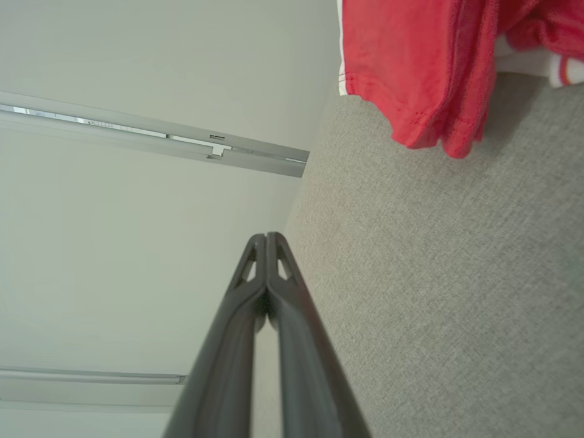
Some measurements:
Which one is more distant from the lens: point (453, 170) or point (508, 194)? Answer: point (453, 170)
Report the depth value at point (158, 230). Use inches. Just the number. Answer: 28.8
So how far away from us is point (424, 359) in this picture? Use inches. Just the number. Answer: 7.1
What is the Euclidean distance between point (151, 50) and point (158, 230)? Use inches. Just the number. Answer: 16.2
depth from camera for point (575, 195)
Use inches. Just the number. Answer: 4.9
